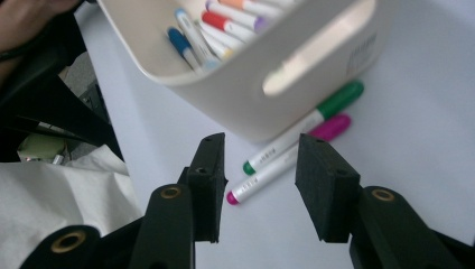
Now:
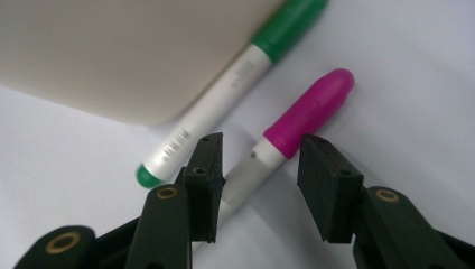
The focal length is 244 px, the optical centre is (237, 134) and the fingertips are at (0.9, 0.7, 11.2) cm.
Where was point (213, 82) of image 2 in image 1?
[291, 125]
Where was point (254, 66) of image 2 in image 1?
[315, 121]
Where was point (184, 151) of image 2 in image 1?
[271, 159]
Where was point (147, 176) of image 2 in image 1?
[249, 168]
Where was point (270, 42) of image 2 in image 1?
[326, 109]
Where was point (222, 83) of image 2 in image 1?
[296, 127]
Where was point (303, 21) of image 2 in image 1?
[346, 101]
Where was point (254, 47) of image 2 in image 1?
[317, 111]
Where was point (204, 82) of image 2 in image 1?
[287, 125]
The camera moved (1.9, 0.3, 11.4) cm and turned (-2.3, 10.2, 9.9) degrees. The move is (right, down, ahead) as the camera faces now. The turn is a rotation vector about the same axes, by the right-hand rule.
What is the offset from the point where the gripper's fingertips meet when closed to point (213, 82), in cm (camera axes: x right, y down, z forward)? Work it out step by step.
In image 1: (291, 125)
Lens distortion: small
Without the rotation = (291, 125) rotated by (2.3, -10.2, -9.9) degrees = (244, 110)
Shift in x = 244 − 213 = 31 px
Pixels from centre = 244 − 237 = 7 px
Depth = (focal length × move right − pixels from centre × move ahead) ÷ shift = (244 × 1.9 − 7 × 11.4) ÷ 31 = (463.6 − 79.8) ÷ 31 = 383.8 ÷ 31 = 12.4 cm
Right of the camera = (x − centre x) × depth ÷ focal length = (213 − 237) × 12.4 ÷ 244 = -1.2 cm
Down from the camera = (y − centre y) × depth ÷ focal length = (82 − 134) × 12.4 ÷ 244 = -2.6 cm
From the fingertips = (right, down, depth) − fingertips = (-1.2, -2.6, 12.4) − (0.9, 0.7, 11.2) = (-2.1, -3.3, 1.2) cm
Would the fingertips close on that exact spot? no
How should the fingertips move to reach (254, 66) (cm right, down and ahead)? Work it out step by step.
In image 1: (315, 121)
Lens distortion: small
Without the rotation = (315, 121) rotated by (2.3, -10.2, -9.9) degrees = (266, 103)
Shift in y = 103 − 66 = 37 px
Pixels from centre = 103 − 134 = -31 px
Depth = (focal length × move down − pixels from centre × move ahead) ÷ shift = (244 × 0.3 − (-31) × 11.4) ÷ 37 = (73.2 − (-353.4)) ÷ 37 = 426.6 ÷ 37 = 11.5 cm
Right of the camera = (x − centre x) × depth ÷ focal length = (254 − 237) × 11.5 ÷ 244 = 0.8 cm
Down from the camera = (y − centre y) × depth ÷ focal length = (66 − 134) × 11.5 ÷ 244 = -3.2 cm
From the fingertips = (right, down, depth) − fingertips = (0.8, -3.2, 11.5) − (0.9, 0.7, 11.2) = (-0.1, -3.9, 0.3) cm
Would the fingertips close on that exact spot? no
